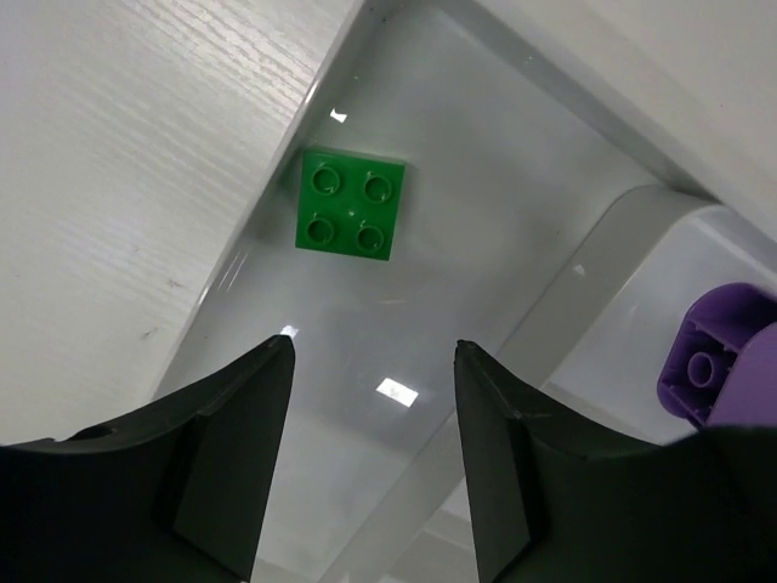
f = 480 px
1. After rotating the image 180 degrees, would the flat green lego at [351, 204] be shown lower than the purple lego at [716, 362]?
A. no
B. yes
B. yes
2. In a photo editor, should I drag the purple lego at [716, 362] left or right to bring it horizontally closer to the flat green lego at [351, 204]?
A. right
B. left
B. left
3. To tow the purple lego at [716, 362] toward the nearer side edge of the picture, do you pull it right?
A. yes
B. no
A. yes
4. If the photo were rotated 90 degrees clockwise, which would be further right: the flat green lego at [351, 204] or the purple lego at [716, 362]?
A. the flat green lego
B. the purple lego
A. the flat green lego
